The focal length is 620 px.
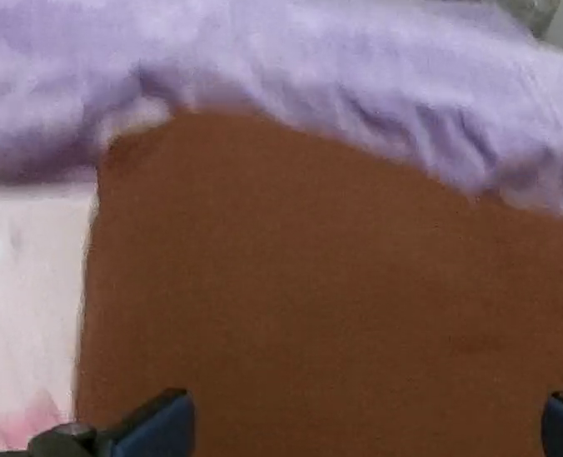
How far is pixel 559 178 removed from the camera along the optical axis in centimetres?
56.6

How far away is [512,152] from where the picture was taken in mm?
559

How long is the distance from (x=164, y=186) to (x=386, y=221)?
0.366ft

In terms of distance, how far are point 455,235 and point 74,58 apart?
1.401 feet

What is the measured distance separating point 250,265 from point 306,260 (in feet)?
0.078

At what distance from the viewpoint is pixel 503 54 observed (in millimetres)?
767

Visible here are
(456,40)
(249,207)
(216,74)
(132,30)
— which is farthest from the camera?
(456,40)

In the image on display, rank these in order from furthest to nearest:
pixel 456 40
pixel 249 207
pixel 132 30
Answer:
pixel 456 40
pixel 132 30
pixel 249 207

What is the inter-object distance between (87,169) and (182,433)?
0.391 meters

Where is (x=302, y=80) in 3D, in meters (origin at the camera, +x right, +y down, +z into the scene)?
(0.018, -0.137, 0.562)

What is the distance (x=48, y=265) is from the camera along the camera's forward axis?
0.382m

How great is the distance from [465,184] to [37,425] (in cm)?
42.8

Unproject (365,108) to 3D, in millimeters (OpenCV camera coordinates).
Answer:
(76, -111, 561)

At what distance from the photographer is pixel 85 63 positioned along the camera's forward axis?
54.0 cm

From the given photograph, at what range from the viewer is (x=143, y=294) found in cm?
24.1

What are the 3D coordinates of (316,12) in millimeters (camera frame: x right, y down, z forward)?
(39, -277, 763)

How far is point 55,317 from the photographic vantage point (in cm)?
34.1

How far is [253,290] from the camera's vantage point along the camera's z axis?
0.782 feet

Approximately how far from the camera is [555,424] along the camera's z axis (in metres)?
0.122

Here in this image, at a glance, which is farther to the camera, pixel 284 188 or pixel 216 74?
pixel 216 74

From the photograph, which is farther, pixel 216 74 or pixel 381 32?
pixel 381 32

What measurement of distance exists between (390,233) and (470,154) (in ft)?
1.025

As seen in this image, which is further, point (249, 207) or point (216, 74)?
point (216, 74)
